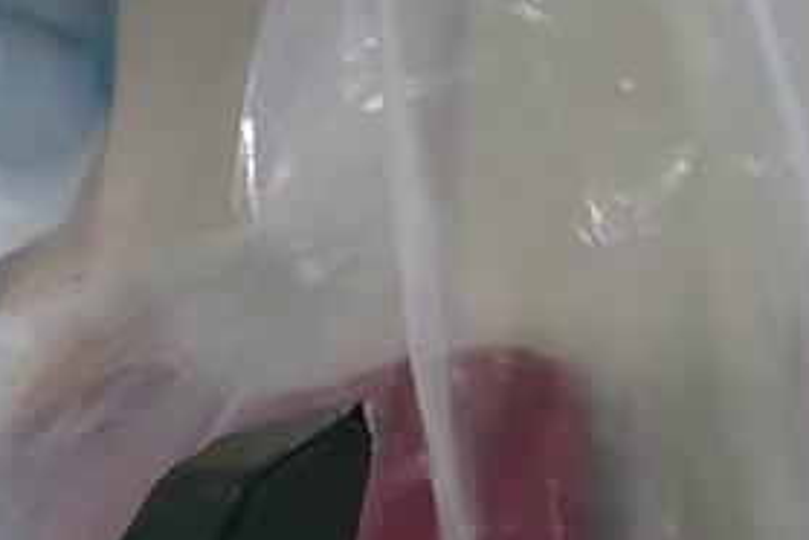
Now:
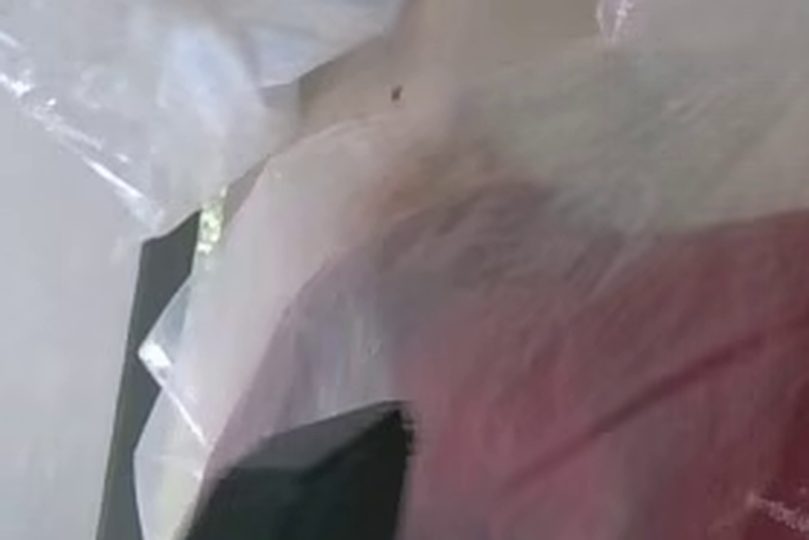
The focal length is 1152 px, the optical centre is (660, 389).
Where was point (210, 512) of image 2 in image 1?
on the gripper
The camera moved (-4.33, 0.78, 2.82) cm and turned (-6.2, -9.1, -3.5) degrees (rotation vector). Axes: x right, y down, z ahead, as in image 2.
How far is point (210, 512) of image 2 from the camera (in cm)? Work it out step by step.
Match in image 1: it moves with the camera, so can't triangulate
Estimated depth ≈ 8.4 cm
